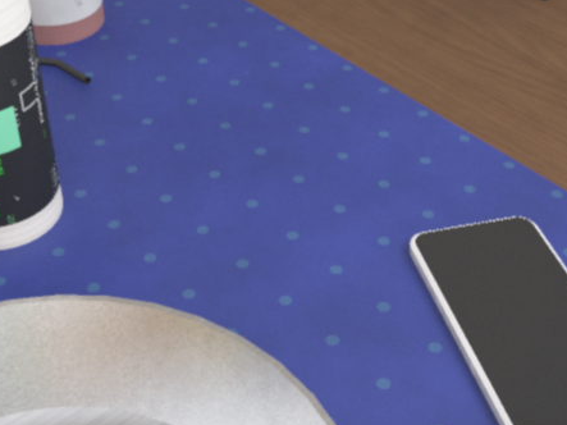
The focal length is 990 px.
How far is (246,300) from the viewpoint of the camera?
0.48 meters

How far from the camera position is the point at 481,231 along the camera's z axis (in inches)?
20.17

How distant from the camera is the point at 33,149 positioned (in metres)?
0.49

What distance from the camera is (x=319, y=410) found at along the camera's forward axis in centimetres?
37.7

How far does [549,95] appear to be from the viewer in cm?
189.7

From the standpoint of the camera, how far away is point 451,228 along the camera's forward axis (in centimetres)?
51.3

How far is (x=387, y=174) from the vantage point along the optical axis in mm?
561

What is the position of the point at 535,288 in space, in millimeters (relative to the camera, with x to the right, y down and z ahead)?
(122, 37, 481)

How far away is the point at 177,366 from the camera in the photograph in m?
0.42

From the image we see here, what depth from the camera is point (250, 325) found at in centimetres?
47.1
